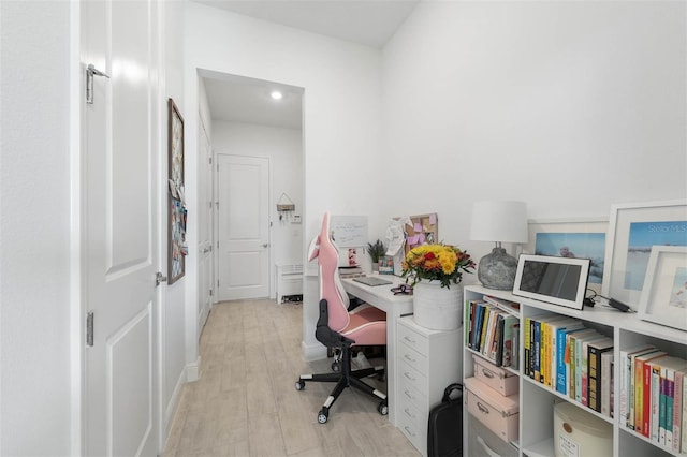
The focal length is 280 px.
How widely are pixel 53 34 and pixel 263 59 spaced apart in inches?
82.8

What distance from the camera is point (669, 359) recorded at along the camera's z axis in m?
0.87

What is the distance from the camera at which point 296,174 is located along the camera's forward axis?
484 cm

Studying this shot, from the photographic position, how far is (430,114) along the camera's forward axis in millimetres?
2232

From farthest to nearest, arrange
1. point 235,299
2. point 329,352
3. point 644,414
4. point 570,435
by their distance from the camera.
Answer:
point 235,299 → point 329,352 → point 570,435 → point 644,414

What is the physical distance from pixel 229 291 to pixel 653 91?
4741mm

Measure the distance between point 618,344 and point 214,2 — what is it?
3.26 meters

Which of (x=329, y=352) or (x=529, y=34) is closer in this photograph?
(x=529, y=34)

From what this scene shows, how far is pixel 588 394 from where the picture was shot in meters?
0.98

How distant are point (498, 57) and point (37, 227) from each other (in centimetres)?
217

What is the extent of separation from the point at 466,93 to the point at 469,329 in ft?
4.96

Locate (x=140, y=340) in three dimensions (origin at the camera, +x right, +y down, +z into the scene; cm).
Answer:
(-89, 49, 124)

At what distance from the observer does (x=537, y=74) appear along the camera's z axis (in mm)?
1461

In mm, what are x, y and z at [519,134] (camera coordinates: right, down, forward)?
(964, -516, 1555)

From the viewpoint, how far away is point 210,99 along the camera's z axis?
11.9ft

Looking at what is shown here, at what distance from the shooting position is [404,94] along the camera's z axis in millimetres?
2555

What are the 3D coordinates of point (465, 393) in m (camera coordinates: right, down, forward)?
(0.63, 0.85, 1.46)

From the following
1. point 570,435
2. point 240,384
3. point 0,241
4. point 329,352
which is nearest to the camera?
point 0,241

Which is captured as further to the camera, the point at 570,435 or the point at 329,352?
the point at 329,352

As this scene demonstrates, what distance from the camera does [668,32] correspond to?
1020 mm

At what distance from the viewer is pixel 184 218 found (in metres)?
2.08

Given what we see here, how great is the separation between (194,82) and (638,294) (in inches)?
117

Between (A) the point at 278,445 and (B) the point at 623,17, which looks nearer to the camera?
(B) the point at 623,17
